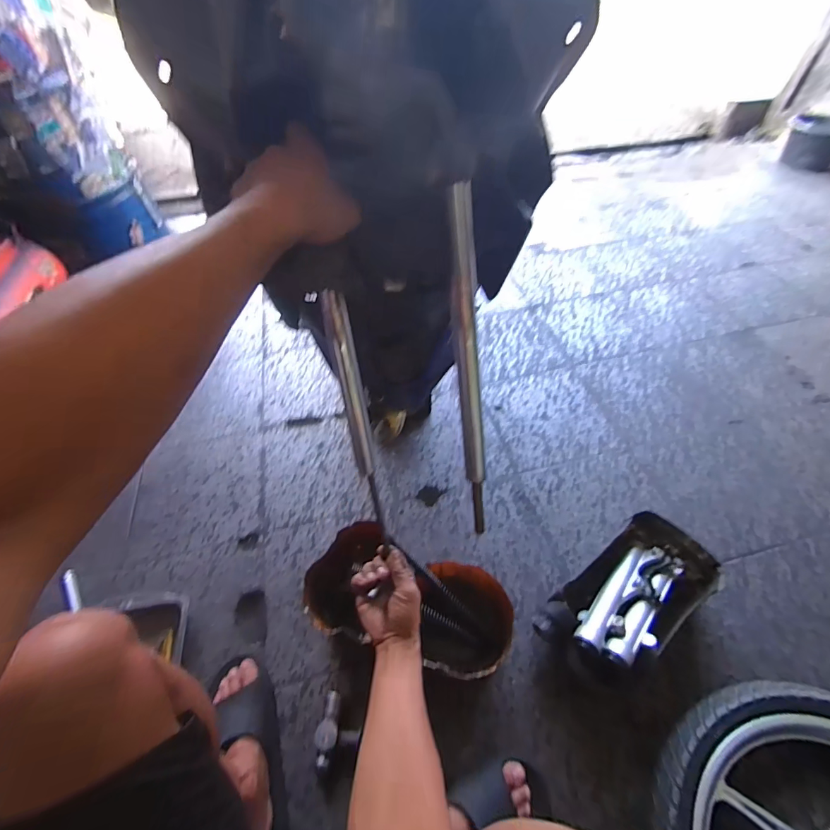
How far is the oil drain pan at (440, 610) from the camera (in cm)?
74.2
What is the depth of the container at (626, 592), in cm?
72.6
